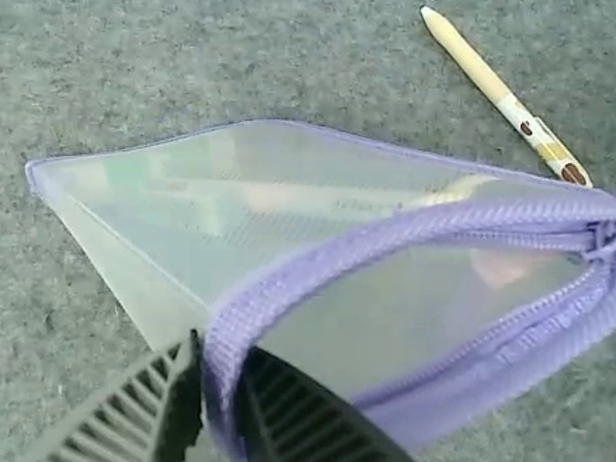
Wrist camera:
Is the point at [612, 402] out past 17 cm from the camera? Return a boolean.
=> True
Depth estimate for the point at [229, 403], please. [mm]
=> 120 mm.
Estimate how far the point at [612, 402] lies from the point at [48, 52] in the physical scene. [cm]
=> 33.7 cm.
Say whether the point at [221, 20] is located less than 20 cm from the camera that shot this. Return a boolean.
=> False
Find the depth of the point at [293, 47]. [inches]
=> 13.7 in.
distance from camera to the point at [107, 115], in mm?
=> 311 mm.
